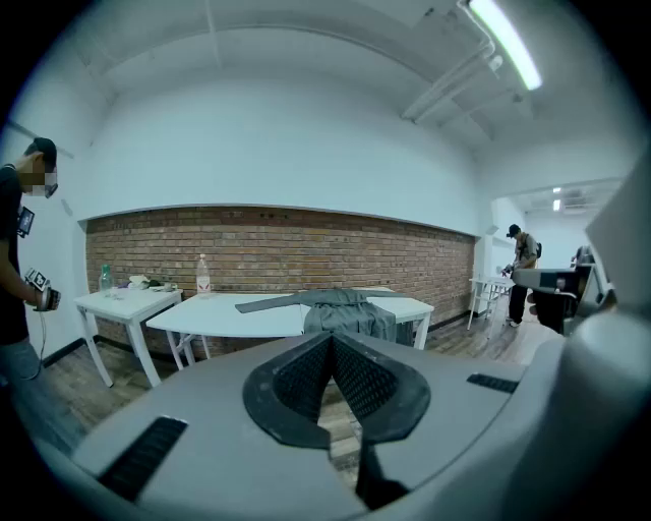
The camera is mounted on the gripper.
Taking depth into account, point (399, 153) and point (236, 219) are 170.1 cm apart.
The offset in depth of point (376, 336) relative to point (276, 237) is -48.8 cm.
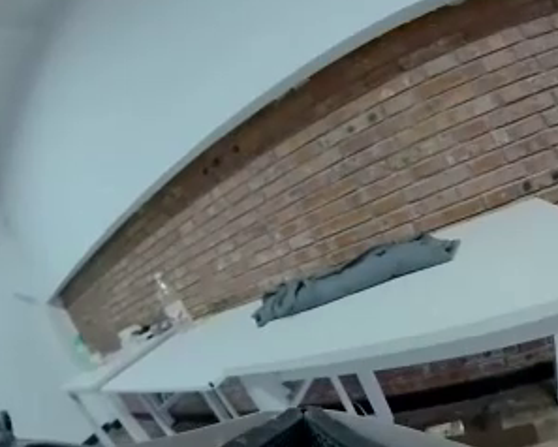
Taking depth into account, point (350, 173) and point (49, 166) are 197.2 cm apart.
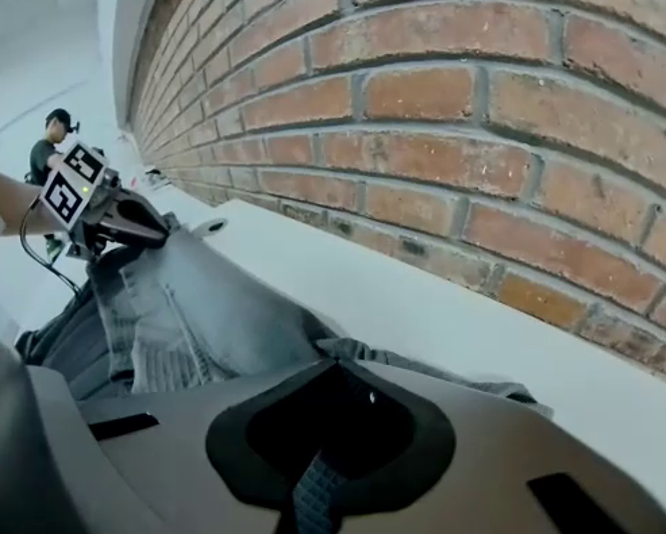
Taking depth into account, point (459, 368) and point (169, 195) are 90.7 cm apart.
